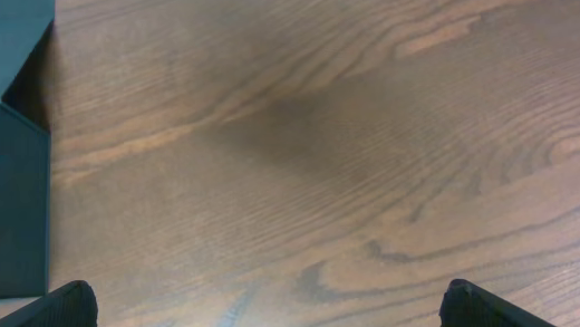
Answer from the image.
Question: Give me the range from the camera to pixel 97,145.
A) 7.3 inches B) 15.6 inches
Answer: B

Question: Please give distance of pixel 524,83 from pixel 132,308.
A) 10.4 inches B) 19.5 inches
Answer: B

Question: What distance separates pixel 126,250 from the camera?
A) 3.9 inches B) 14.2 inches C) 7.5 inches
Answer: B

